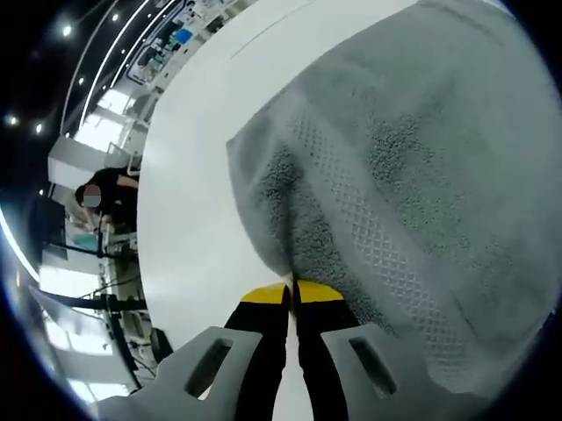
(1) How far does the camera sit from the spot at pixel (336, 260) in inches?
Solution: It's 4.5 inches away.
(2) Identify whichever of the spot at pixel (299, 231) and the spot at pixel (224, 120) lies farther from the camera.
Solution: The spot at pixel (224, 120).
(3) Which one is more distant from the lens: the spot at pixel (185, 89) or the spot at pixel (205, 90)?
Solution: The spot at pixel (185, 89) is the farther one.
